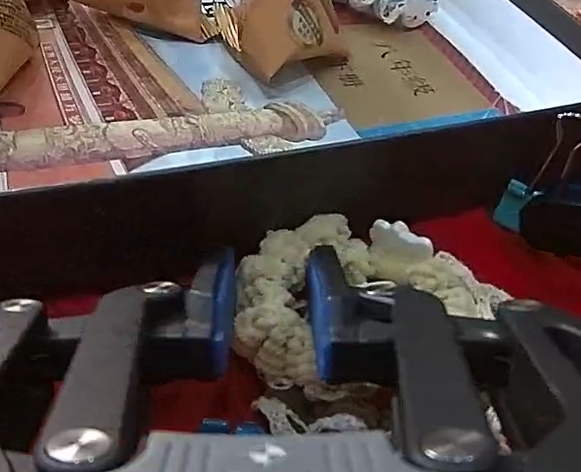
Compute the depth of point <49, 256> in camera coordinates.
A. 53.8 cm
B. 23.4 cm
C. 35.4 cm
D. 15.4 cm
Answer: D. 15.4 cm
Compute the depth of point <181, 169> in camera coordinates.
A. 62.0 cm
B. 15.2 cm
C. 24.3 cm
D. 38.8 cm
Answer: B. 15.2 cm
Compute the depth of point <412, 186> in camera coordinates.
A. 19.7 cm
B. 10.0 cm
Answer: A. 19.7 cm
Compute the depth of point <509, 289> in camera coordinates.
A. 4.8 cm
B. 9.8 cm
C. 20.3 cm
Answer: C. 20.3 cm
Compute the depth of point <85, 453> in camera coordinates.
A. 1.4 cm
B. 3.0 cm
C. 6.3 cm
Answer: C. 6.3 cm
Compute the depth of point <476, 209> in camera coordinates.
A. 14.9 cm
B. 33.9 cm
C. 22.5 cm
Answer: C. 22.5 cm
